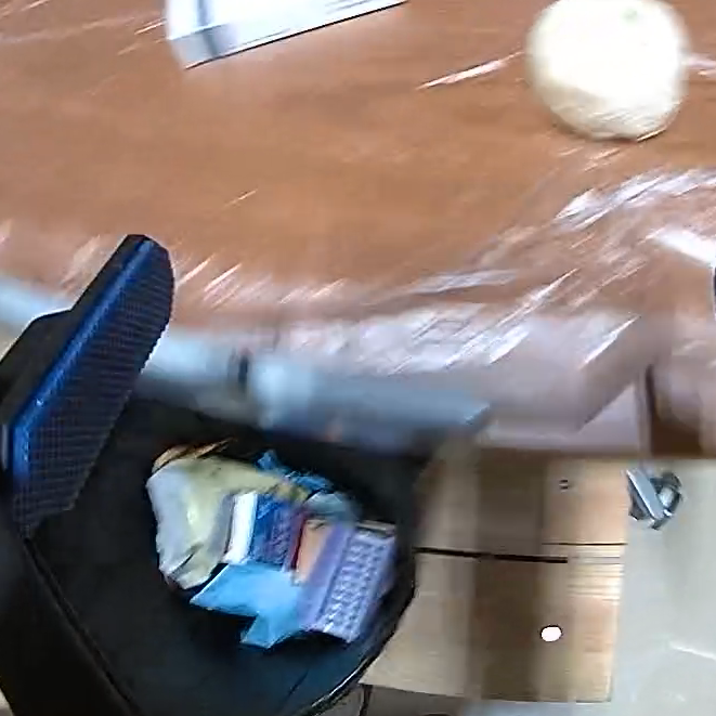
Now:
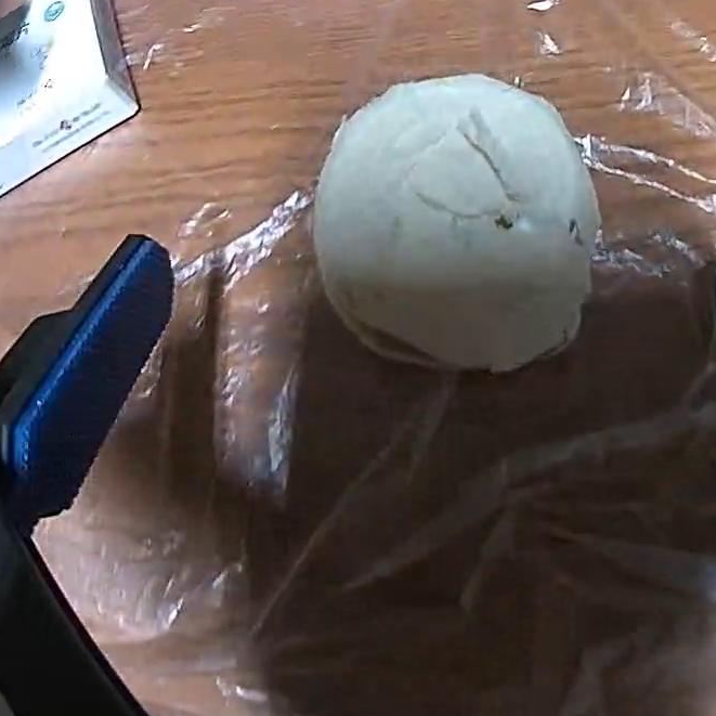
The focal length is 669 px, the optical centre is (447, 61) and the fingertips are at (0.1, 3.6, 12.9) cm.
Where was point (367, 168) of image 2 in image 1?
[569, 23]
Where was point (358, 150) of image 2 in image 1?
[560, 15]
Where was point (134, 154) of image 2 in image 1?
[397, 25]
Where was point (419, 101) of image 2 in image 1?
[597, 0]
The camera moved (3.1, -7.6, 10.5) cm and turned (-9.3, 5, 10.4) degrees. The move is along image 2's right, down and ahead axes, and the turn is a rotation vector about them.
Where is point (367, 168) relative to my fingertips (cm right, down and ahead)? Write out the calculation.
Same point in image 1: (569, 23)
Lens distortion: small
Without the rotation = (569, 23) rotated by (9.3, -5, -10.4) degrees = (493, -103)
Disparity in y = -103 - 168 = -271 px
Pixels from centre = -103 - 61 = -164 px
Depth = (focal length · move down - pixels from centre · move ahead) / disparity = (669 · (-7.6) - (-164) · 10.5) / (-271) = (-5084.4 - (-1722)) / (-271) = -3362.4 / (-271) = 12.4 cm
Right of the camera = (x - centre x) · depth / focal length = (367 - 447) · 12.4 / 669 = -1.5 cm
Down from the camera = (y - centre y) · depth / focal length = (168 - 61) · 12.4 / 669 = 2.0 cm
From the fingertips = (right, down, depth) - fingertips = (-1.5, 2.0, 12.4) - (0.1, 3.6, 12.9) = (-1.6, -1.6, -0.5) cm
Would the fingertips close on that exact spot? maybe
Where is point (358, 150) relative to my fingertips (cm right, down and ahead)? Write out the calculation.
Same point in image 1: (560, 15)
Lens distortion: small
Without the rotation = (560, 15) rotated by (9.3, -5, -10.4) degrees = (483, -110)
Disparity in y = -110 - 150 = -260 px
Pixels from centre = -110 - 61 = -171 px
Depth = (focal length · move down - pixels from centre · move ahead) / disparity = (669 · (-7.6) - (-171) · 10.5) / (-260) = (-5084.4 - (-1795.5)) / (-260) = -3288.9 / (-260) = 12.6 cm
Right of the camera = (x - centre x) · depth / focal length = (358 - 447) · 12.6 / 669 = -1.7 cm
Down from the camera = (y - centre y) · depth / focal length = (150 - 61) · 12.6 / 669 = 1.7 cm
From the fingertips = (right, down, depth) - fingertips = (-1.7, 1.7, 12.6) - (0.1, 3.6, 12.9) = (-1.8, -1.9, -0.3) cm
Would the fingertips close on that exact spot? no
